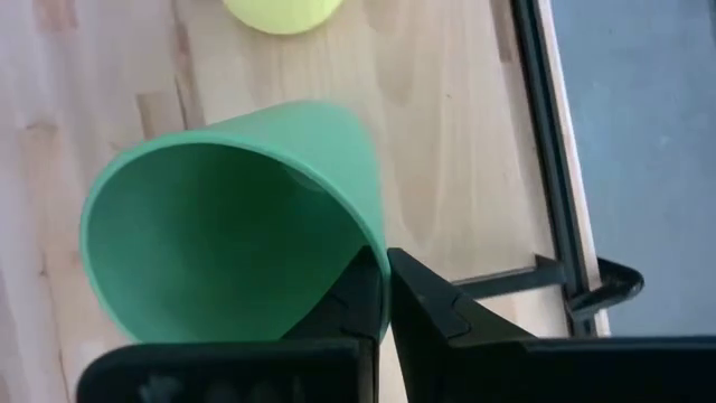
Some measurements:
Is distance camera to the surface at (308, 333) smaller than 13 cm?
Yep
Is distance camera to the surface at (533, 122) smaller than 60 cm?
Yep
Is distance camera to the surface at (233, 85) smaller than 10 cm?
Nope
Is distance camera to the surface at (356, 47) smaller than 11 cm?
Nope
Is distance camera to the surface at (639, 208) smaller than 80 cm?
Nope
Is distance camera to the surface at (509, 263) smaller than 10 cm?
Nope
